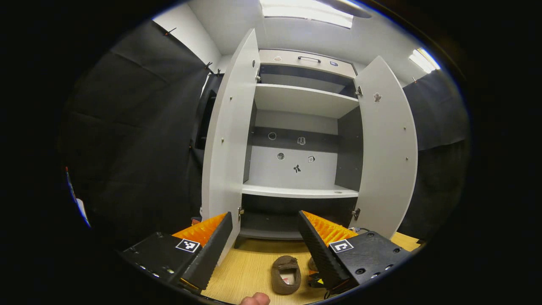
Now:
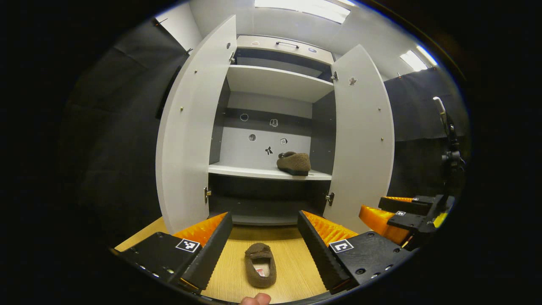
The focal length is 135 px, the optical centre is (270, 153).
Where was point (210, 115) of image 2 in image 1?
[244, 137]
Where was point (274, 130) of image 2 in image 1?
[302, 148]
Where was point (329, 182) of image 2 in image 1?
[356, 198]
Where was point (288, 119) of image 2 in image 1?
[314, 137]
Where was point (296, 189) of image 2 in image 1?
[323, 206]
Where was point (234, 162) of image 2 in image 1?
[263, 181]
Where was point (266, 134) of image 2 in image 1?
[294, 152]
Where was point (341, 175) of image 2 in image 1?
[367, 191]
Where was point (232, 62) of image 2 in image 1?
[258, 80]
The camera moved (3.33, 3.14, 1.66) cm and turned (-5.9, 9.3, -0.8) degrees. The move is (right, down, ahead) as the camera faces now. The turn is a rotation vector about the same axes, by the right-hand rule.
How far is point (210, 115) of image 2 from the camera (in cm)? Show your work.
Same point in image 1: (244, 137)
Lens distortion: too large to triangulate
Estimated depth ≈ 34.8 cm
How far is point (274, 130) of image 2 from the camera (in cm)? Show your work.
Same point in image 1: (302, 148)
Lens distortion: small
Corrected for the turn = (302, 148) rotated by (5.9, -9.3, 0.8) degrees = (280, 135)
Shift in x = 280 − 274 = 6 px, too small to triangulate
Estimated depth ≈ 69.6 cm
